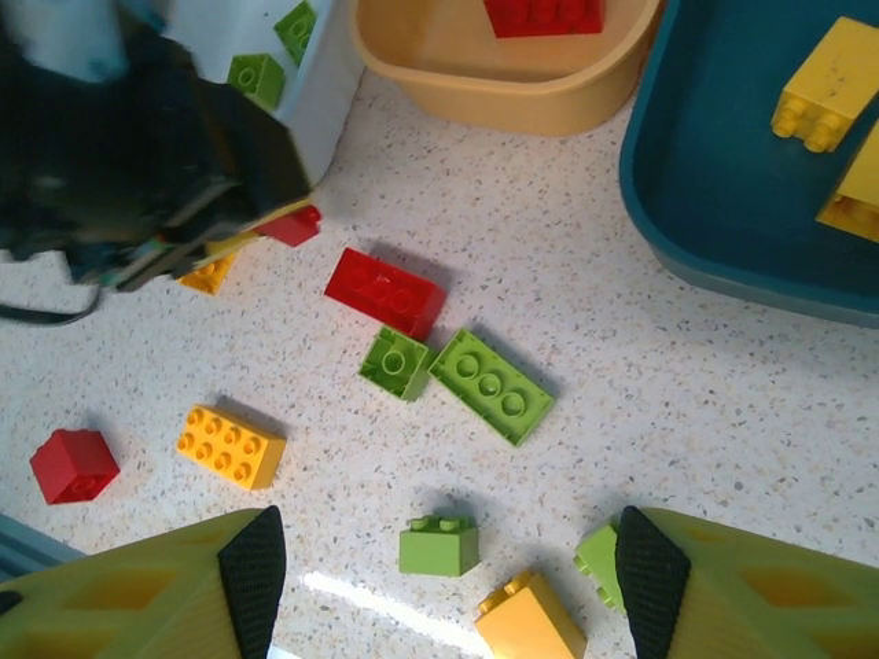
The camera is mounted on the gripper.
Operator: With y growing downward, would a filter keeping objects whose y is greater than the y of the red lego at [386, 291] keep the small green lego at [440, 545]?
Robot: yes
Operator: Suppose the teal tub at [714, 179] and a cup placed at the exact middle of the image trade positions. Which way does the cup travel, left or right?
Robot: right
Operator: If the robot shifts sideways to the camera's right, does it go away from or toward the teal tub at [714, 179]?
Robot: toward
